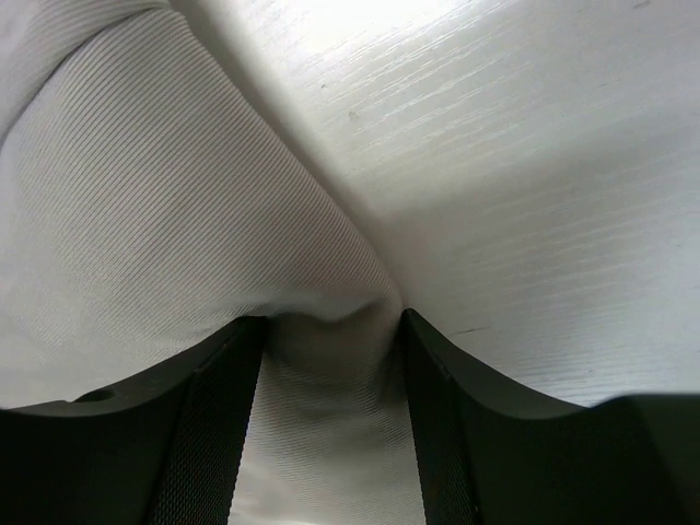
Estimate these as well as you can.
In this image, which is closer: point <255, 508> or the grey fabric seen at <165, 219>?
The grey fabric seen at <165, 219>

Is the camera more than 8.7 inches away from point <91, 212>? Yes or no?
No

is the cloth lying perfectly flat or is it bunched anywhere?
bunched up between the fingers

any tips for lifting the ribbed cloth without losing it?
pinch firmly, lift slowly

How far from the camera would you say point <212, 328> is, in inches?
5.7 inches

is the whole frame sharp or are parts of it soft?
parts are blurry, mainly near the gripper

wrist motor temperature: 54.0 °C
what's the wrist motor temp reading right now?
The wrist motor is reading 54.0 °C.

